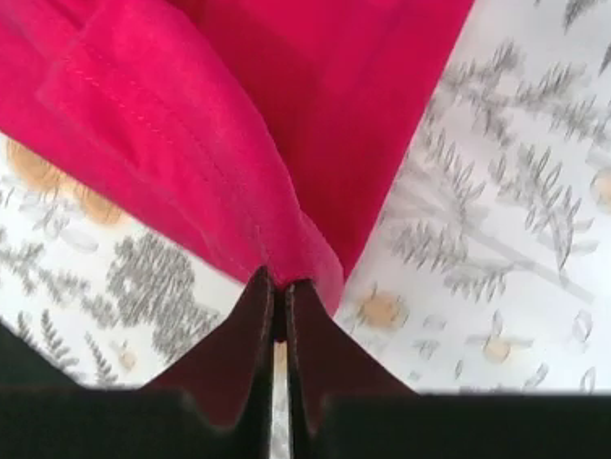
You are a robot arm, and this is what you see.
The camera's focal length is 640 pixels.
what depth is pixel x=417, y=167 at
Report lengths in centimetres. 24.0 centimetres.
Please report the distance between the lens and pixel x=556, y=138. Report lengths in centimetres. 21.8 centimetres.
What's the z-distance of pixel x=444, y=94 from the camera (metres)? 0.227 metres.
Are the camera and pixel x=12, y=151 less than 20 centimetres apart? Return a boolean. False
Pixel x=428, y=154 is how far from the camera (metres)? 0.237 metres.
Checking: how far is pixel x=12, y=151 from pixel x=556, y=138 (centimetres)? 25.3 centimetres.
